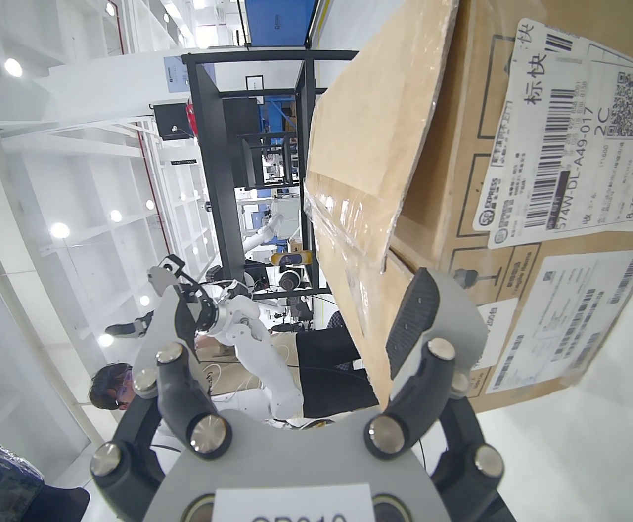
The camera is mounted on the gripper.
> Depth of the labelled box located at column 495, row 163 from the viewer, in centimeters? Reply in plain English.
The camera sees the labelled box located at column 495, row 163 at a depth of 10.2 centimeters.
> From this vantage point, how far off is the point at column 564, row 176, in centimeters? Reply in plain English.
Seen from the camera, the point at column 564, row 176 lies at a depth of 10.8 centimeters.
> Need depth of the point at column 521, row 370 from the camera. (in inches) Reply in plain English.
In this image, the depth of the point at column 521, row 370 is roughly 6.7 inches.
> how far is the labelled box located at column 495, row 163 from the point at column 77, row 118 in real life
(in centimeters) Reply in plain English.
A straight line from the point at column 77, row 118 to the labelled box located at column 495, row 163 would be 488.7 centimeters long.
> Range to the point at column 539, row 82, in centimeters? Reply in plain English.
From the viewpoint of this photo, the point at column 539, row 82 is 8.9 centimeters away.
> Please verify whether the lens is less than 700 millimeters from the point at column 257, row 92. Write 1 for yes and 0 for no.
0
